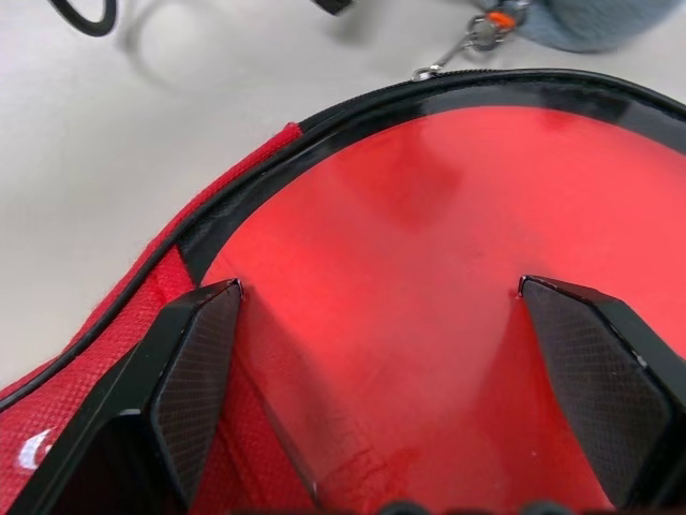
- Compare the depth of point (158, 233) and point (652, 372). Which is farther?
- point (158, 233)
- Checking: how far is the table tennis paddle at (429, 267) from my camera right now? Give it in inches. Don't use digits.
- four inches
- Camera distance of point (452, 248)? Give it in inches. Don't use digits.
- four inches
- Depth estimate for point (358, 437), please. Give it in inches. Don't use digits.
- four inches
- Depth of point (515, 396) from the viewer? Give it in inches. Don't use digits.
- four inches
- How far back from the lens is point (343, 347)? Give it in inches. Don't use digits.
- four inches
